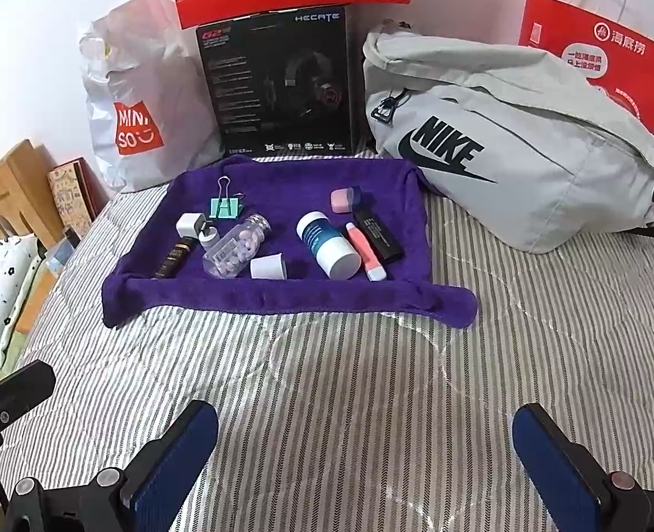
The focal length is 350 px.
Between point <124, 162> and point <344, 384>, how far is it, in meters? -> roughly 0.480 m
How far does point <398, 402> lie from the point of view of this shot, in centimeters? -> Roughly 25.8 cm from the viewpoint.
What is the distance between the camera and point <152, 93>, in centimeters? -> 39.1 cm from the camera.
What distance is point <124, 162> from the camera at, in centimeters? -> 47.5 cm or so.
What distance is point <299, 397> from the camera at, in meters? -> It's 0.272 m away.
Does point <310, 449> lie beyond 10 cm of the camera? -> Yep
